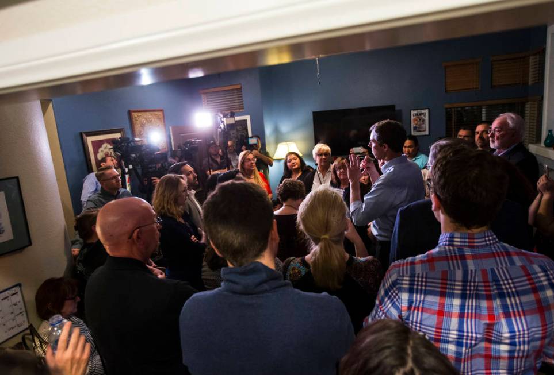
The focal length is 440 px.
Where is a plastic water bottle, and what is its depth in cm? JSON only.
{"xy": [55, 330], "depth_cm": 163.8}
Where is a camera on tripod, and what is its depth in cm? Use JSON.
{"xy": [141, 161], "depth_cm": 431.1}
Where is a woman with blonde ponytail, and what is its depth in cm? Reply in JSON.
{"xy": [333, 256], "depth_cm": 187.0}
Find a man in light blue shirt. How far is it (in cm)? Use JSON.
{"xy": [385, 185], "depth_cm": 265.1}
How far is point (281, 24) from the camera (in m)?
0.92
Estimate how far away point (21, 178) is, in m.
2.12
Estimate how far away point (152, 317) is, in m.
1.70
